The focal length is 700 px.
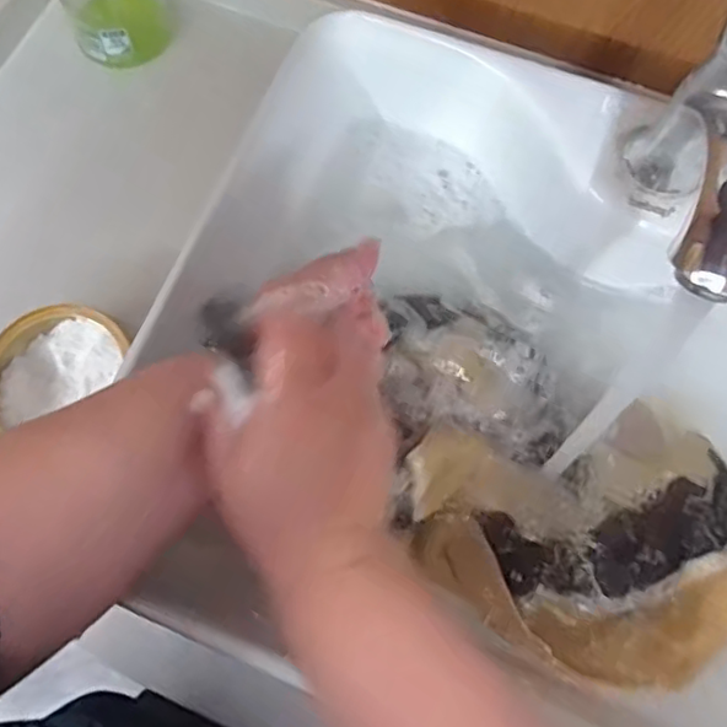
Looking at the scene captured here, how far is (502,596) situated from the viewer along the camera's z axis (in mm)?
420

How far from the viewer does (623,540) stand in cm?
43.3

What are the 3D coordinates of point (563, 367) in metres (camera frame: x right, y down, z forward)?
(0.121, -0.002, 0.457)

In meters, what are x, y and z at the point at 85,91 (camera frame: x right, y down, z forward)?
(-0.236, -0.230, 0.544)

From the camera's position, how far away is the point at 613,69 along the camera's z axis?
0.531m

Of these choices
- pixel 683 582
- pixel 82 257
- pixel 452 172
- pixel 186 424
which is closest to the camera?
pixel 186 424

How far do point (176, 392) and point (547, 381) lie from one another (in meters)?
0.243

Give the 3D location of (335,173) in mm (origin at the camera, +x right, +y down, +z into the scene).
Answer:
(-20, -130, 459)

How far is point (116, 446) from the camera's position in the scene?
11.64 inches

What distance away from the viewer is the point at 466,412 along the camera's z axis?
447 mm

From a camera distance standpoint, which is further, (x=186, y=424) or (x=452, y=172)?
(x=452, y=172)

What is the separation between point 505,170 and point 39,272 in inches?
14.38

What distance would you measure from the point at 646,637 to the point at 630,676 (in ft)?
0.072

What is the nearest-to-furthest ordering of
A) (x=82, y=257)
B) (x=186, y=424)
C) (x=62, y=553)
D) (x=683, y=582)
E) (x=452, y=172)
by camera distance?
(x=62, y=553)
(x=186, y=424)
(x=683, y=582)
(x=452, y=172)
(x=82, y=257)

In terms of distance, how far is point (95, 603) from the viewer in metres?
0.303

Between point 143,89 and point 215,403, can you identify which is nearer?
point 215,403

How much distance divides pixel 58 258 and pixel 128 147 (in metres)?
0.109

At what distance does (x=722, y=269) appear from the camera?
0.966ft

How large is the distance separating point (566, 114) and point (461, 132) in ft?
0.265

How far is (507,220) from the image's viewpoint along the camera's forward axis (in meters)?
0.484

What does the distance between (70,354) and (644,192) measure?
378 mm

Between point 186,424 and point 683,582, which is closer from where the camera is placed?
point 186,424

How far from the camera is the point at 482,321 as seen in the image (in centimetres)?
45.7
